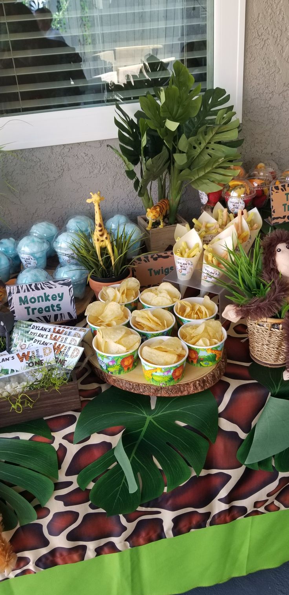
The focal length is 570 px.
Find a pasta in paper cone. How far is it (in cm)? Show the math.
Position in the image: (216, 252)
Edge pixels: (203, 283), (233, 226)
Span in pixels = √((233 - 203)² + (283 - 226)²) = 64 px
True span ≈ 19.5 cm
Distance = focal length · true span / span in pixels = 570 · 19.5 / 64 = 173.7 cm
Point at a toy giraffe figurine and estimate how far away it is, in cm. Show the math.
Position in the image: (100, 228)
Edge pixels: (92, 192), (112, 265)
Span in pixels = √((112 - 92)² + (265 - 192)²) = 76 px
True span ≈ 23.6 cm
Distance = focal length · true span / span in pixels = 570 · 23.6 / 76 = 177.0 cm
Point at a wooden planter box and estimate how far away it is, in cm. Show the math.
Position in the image: (158, 234)
Edge pixels: (143, 234), (187, 222)
Span in pixels = √((187 - 143)² + (234 - 222)²) = 46 px
True span ≈ 15.8 cm
Distance = focal length · true span / span in pixels = 570 · 15.8 / 46 = 195.8 cm
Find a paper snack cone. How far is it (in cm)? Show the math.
Position in the image: (187, 263)
Edge pixels: (182, 280), (192, 229)
Span in pixels = √((192 - 182)² + (280 - 229)²) = 52 px
True span ≈ 15.7 cm
Distance = focal length · true span / span in pixels = 570 · 15.7 / 52 = 172.1 cm
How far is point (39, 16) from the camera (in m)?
1.917
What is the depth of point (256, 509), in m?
1.655
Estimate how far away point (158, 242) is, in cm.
199.9
